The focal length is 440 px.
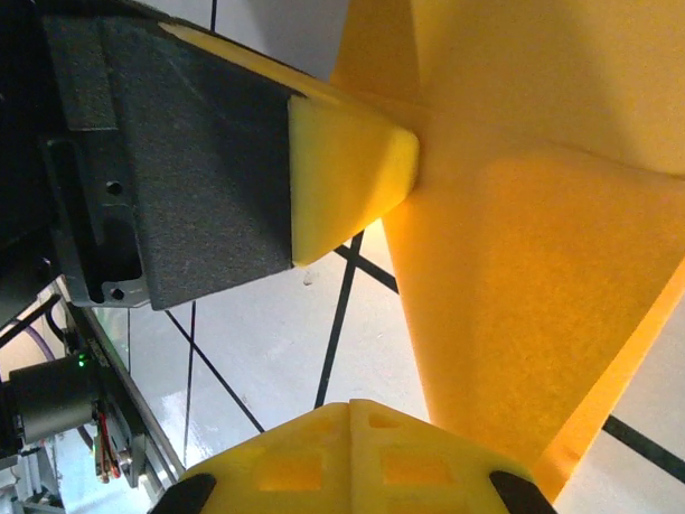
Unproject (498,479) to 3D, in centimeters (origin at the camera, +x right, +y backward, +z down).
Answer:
(2.1, -6.0, 3.1)

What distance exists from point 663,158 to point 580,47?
25mm

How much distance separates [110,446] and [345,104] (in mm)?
402

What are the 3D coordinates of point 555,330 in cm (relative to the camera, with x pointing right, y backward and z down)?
(4.4, -9.1, 1.5)

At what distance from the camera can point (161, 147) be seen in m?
0.081

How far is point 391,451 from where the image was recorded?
2.74 inches

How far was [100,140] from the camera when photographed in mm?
86

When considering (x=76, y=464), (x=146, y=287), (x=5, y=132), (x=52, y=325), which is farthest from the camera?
(x=76, y=464)

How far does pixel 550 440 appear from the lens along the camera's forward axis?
3.74 inches

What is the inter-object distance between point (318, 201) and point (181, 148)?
0.090ft

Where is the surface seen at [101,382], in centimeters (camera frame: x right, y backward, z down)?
(-20.6, -37.2, 10.7)

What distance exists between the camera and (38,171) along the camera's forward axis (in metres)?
0.086

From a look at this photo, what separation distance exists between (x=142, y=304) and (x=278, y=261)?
0.121 ft

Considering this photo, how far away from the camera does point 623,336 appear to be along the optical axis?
82 mm

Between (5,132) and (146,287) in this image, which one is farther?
(146,287)

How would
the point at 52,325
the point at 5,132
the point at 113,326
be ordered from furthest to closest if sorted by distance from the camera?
the point at 52,325 → the point at 113,326 → the point at 5,132

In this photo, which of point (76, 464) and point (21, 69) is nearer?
point (21, 69)

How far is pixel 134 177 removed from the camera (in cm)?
8.4

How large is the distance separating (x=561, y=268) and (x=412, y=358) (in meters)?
0.049

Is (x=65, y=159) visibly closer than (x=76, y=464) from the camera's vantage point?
Yes

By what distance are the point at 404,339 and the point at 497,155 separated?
0.182 feet

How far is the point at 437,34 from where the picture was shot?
0.102 meters

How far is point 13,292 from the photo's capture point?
88mm
